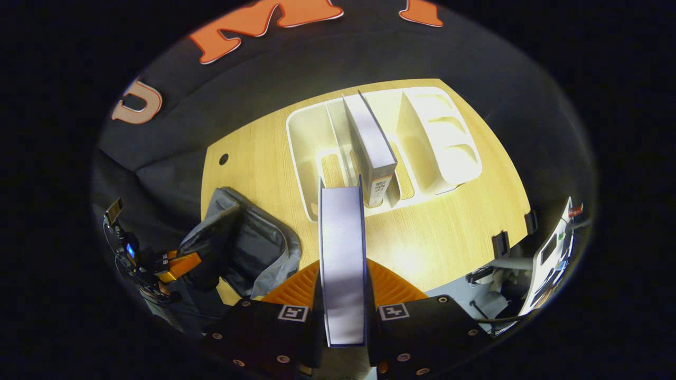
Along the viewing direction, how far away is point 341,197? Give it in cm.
13.5
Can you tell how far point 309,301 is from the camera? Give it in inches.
3.1
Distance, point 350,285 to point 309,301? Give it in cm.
4.2
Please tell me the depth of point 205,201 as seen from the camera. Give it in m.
0.540
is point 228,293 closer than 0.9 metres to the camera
yes
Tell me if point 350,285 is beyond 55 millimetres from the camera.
yes
